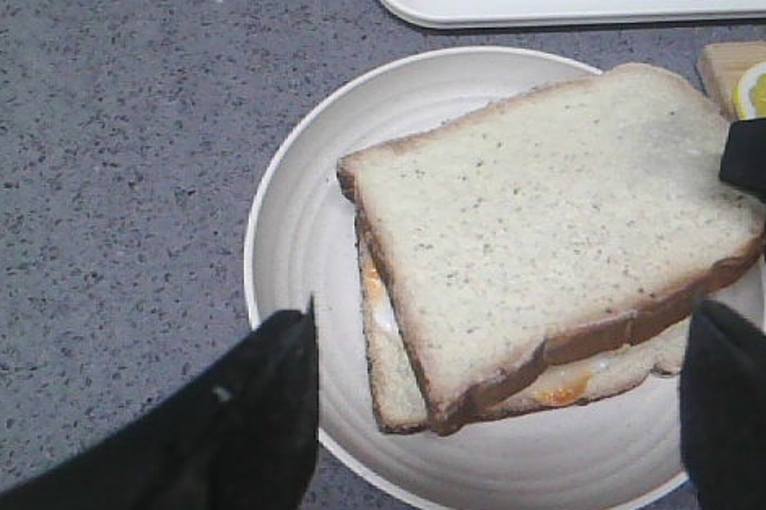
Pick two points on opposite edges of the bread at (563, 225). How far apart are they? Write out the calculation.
Physical size ≈ 10.6 cm
Endpoints: (517, 96), (609, 350)
Size in the image = sqrt((609 - 517)^2 + (350 - 96)^2) = 270 px
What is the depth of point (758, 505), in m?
0.091
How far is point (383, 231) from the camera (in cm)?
28.0
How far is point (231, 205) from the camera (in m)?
0.324
